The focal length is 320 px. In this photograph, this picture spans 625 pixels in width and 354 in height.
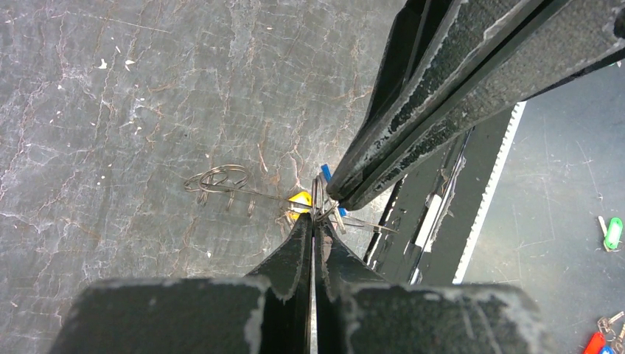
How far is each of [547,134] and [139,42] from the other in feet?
1.789

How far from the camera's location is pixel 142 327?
0.100 ft

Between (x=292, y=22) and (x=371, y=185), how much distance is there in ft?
1.150

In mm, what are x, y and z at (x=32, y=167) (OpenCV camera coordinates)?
(-276, -11, 306)

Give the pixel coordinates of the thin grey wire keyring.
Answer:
(220, 179)

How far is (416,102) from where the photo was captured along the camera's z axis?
80 millimetres

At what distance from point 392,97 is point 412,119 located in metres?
0.029

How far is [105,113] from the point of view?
32.5 cm

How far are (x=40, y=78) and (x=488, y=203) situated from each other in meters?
0.532

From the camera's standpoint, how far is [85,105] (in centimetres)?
32.2

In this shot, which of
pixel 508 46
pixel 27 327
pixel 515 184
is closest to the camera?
pixel 508 46

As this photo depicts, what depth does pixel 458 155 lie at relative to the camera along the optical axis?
0.421 meters

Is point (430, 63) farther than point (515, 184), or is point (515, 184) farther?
point (515, 184)

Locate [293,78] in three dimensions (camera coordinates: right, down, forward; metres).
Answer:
(-0.028, -0.118, 0.378)

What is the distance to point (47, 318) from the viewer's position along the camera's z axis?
0.972 ft

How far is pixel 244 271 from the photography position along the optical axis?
0.343 meters

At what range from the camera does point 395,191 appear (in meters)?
0.394

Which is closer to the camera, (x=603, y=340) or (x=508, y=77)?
(x=508, y=77)
